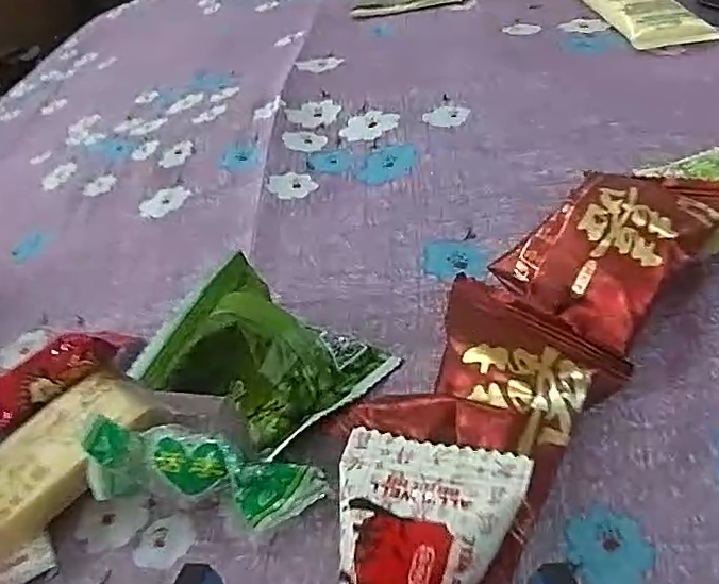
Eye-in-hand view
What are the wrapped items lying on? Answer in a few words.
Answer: A purple floral cloth
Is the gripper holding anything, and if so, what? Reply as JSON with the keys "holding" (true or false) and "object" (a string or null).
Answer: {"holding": false, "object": null}
If I'm looking through this camera, how far away is the green packet located at 264,347?
Answer: 0.172 meters
From where the camera sits, does the point at 588,53 lie nearer than the point at 148,324?
Answer: no
Give me the depth of the point at 360,79.
Answer: 0.335 meters
Does the point at 626,163 appear closer to the camera than the point at 485,330 in this picture?
Answer: no
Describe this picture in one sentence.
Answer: Several small wrapped packets in red, green, white and cream lie on a purple cloth patterned with white and blue flowers, with a pale tube-like item near the top right corner.
